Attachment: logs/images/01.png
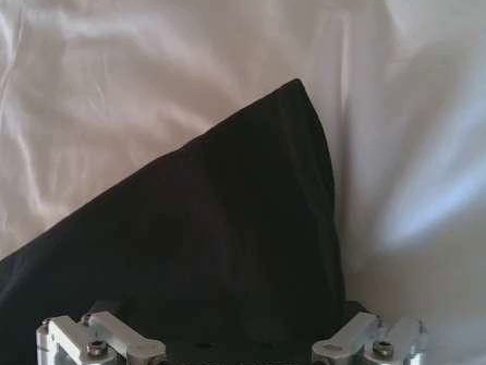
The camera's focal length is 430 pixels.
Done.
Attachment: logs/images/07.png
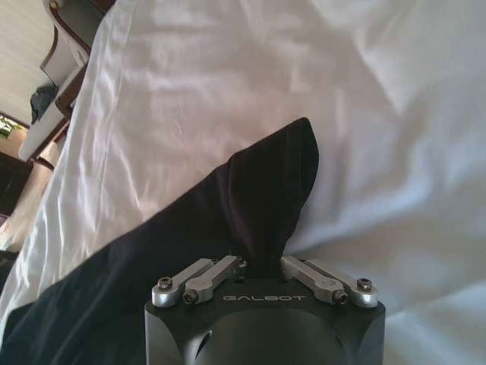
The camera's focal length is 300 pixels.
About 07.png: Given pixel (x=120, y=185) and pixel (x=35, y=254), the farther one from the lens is pixel (x=35, y=254).
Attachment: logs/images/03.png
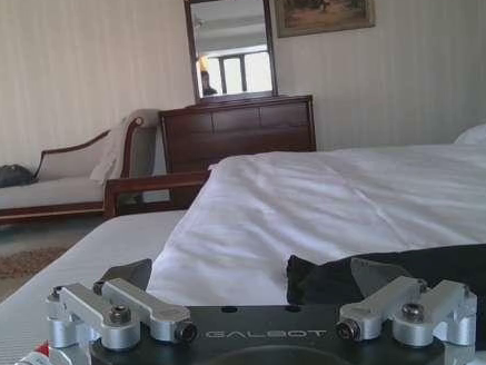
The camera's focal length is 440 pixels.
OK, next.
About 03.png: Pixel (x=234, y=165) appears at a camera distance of 1642 mm.
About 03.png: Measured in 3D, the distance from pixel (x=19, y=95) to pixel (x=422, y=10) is 3531 mm.
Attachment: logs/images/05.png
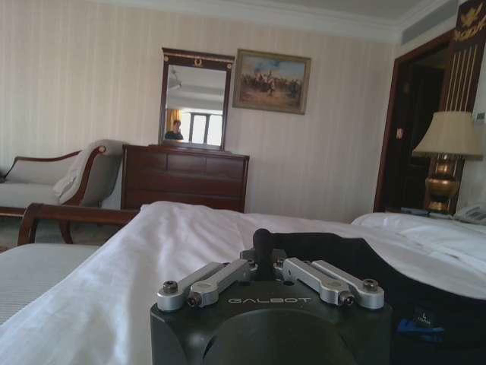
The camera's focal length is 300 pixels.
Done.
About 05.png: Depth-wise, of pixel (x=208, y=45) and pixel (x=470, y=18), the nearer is pixel (x=470, y=18).
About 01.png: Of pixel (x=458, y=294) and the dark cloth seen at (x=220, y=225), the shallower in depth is pixel (x=458, y=294).
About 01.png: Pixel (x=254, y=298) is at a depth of 190 mm.
